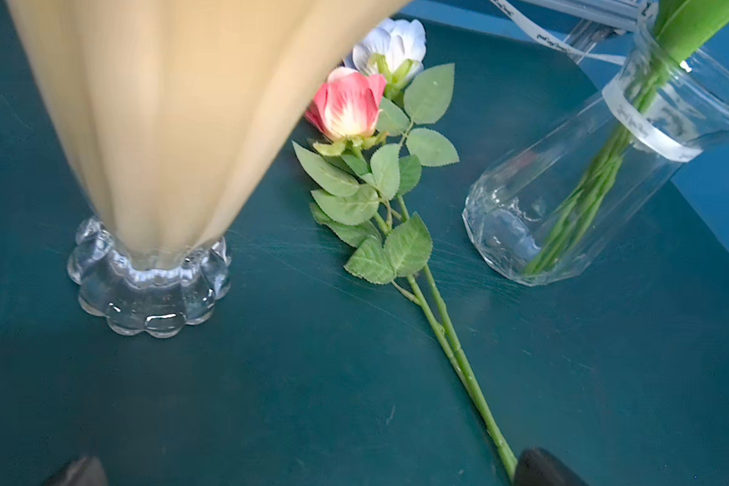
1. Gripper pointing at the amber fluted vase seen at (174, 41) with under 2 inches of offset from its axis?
no
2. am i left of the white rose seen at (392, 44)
yes
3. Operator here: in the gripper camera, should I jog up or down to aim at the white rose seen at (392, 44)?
Should be up.
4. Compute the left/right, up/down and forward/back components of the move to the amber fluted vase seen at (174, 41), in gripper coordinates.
Go 1.1 inches left, 3.1 inches up and 1.2 inches forward.
